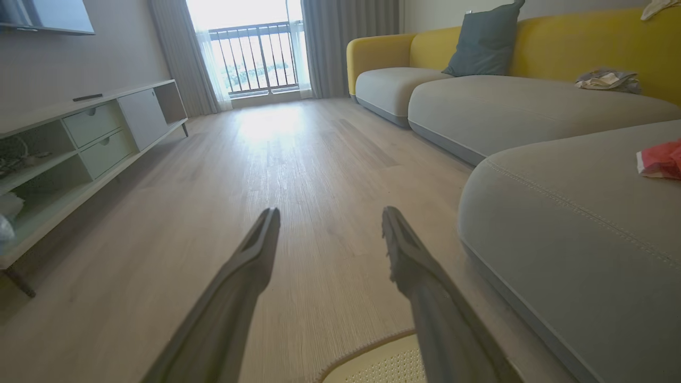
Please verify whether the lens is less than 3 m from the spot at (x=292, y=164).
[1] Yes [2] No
1
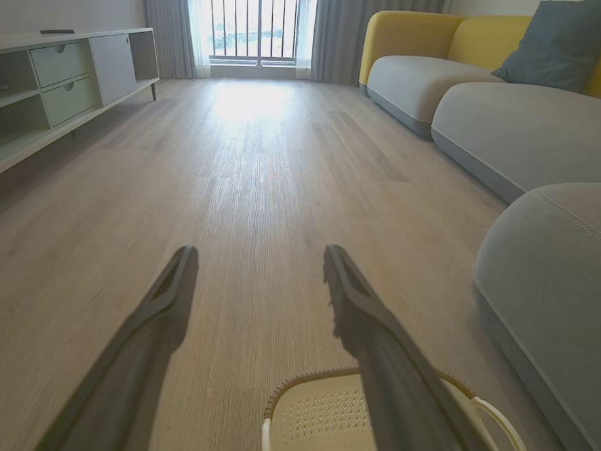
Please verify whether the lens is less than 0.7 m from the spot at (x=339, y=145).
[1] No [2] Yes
1
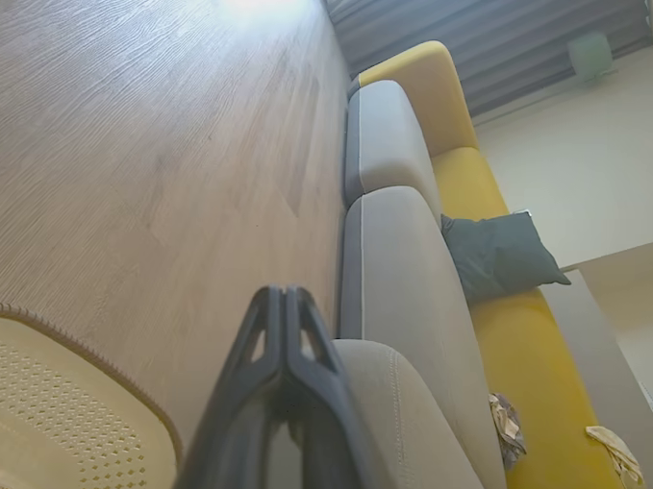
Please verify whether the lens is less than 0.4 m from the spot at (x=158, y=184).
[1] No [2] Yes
1
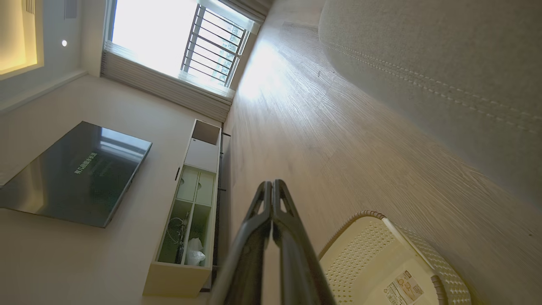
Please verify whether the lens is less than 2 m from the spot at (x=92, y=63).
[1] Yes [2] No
2
